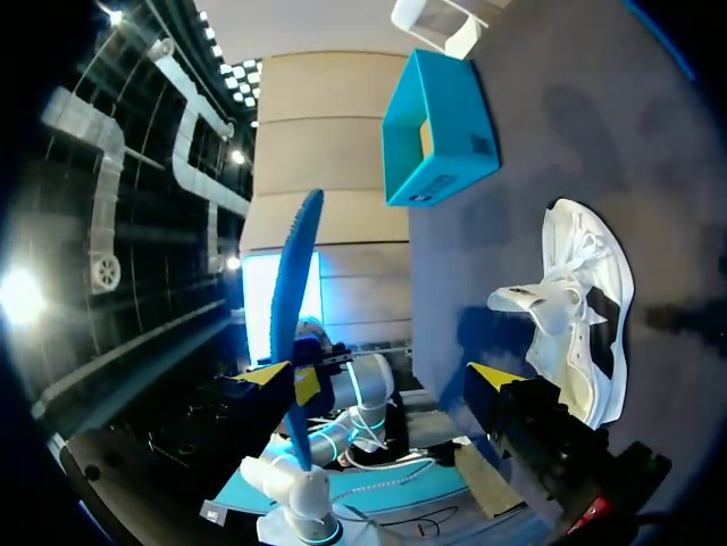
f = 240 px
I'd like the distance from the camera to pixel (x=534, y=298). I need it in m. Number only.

0.16

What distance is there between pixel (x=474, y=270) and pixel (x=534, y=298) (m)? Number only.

0.36

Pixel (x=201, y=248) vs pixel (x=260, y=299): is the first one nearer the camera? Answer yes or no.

no

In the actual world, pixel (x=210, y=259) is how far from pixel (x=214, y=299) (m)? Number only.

0.95

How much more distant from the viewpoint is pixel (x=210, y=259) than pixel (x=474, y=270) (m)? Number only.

4.03

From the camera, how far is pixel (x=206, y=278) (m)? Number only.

4.45

